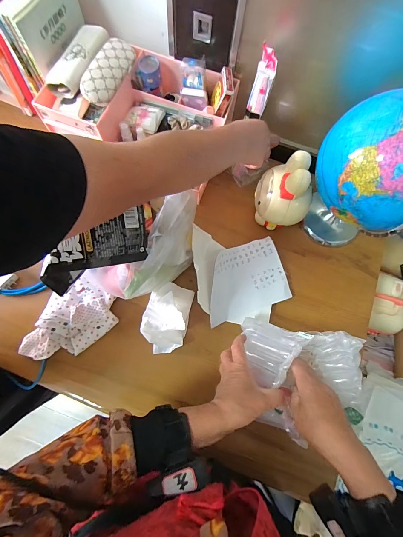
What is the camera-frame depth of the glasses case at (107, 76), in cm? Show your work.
Opposite edges: (127, 43), (88, 101)
Physical span parallel to the image plane ≈ 14.2 cm
Apparent span = sqrt((127 - 88)^2 + (101 - 43)^2) = 70 px
Focal length ≈ 280 px
Depth = focal length * physical span / apparent span = 280 * 14.2 / 70 = 56.8 cm
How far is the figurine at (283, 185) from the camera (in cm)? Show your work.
Opposite edges: (295, 151), (295, 224)
Physical span parallel to the image plane ≈ 15.2 cm
Apparent span = 224 - 151 = 73 px
Depth = focal length * physical span / apparent span = 280 * 15.2 / 73 = 58.3 cm
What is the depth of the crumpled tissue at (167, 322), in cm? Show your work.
Opposite edges: (172, 282), (156, 354)
Physical span parallel to the image plane ≈ 15.2 cm
Apparent span = sqrt((172 - 156)^2 + (354 - 282)^2) = 74 px
Depth = focal length * physical span / apparent span = 280 * 15.2 / 74 = 57.5 cm
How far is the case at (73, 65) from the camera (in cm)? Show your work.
Opposite edges: (96, 26), (55, 95)
Physical span parallel to the image plane ≈ 16.5 cm
Apparent span = sqrt((96 - 55)^2 + (95 - 26)^2) = 80 px
Depth = focal length * physical span / apparent span = 280 * 16.5 / 80 = 57.8 cm
